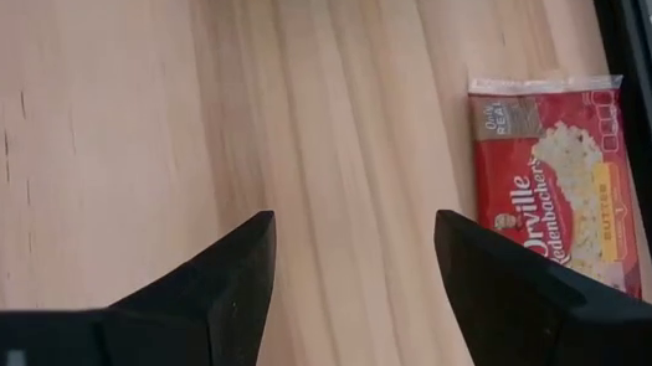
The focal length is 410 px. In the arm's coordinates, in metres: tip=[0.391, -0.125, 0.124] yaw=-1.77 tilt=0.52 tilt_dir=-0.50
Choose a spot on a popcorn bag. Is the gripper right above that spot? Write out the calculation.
Popcorn bag: at (550, 148)
Where the gripper would land: (305, 219)
Error right in the image: about 0.153 m
Error up in the image: about 0.043 m
Image right, in the arm's axes = (cos(yaw), sin(yaw)) = (cos(-1.77), sin(-1.77)) = (-0.198, -0.980)
Image up, in the arm's axes = (-sin(yaw), cos(yaw)) = (0.980, -0.198)
Move = error right * image right + error up * image up = 0.153 * (-0.198, -0.980) + 0.043 * (0.980, -0.198) = (0.012, -0.158) m
Target = tip + move = (0.391, -0.125) + (0.012, -0.158) = (0.403, -0.283) m
Distance to move = sqrt(0.012^2 + (-0.158)^2) = 0.158 m
Lined up (within 0.02 m)? 0.158 >= 0.02, so no
